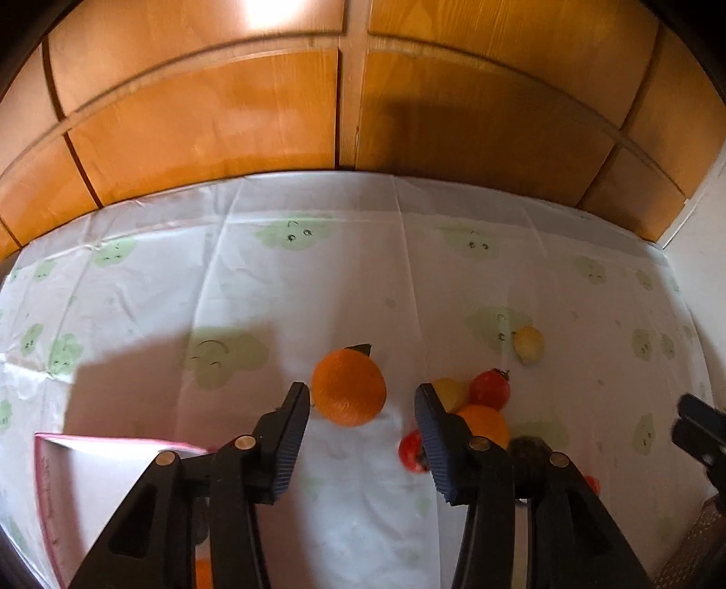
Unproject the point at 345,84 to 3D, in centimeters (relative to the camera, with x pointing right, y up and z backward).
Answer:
(-1.6, 22.9, -20.4)

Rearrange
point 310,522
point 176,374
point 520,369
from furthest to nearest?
1. point 520,369
2. point 176,374
3. point 310,522

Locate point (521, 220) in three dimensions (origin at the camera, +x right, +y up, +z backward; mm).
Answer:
(187, 112, -273)

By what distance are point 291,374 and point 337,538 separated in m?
0.105

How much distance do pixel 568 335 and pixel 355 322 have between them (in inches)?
7.67

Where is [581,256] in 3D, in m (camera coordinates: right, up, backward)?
(0.277, 0.076, -0.264)

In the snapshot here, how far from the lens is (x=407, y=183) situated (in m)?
0.278

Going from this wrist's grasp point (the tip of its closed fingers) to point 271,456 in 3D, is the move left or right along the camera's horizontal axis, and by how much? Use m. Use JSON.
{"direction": "left", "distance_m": 0.026}

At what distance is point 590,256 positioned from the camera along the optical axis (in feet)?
0.881

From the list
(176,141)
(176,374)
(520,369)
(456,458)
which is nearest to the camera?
(456,458)

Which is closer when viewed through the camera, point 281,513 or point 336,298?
point 281,513

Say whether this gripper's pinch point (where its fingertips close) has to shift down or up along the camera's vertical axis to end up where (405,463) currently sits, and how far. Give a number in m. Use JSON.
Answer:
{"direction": "down", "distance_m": 0.045}

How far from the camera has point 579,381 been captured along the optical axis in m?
0.182

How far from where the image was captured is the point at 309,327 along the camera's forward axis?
0.602 ft

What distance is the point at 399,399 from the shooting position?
0.543 feet

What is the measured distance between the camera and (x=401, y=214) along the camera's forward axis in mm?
249

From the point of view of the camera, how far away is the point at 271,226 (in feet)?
0.744

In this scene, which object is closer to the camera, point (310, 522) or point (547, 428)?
point (310, 522)

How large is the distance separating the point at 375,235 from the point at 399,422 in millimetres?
152

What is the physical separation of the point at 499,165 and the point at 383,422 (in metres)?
0.325

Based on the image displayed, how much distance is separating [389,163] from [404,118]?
0.200ft

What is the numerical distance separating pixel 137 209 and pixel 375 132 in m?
0.295

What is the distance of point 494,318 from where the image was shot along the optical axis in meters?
0.203

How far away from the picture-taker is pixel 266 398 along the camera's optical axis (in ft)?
0.514

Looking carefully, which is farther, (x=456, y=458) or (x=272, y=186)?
(x=272, y=186)

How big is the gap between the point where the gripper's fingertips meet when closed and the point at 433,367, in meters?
0.068

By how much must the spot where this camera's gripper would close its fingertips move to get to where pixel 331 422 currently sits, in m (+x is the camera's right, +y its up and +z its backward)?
(-0.017, -0.027, -0.024)
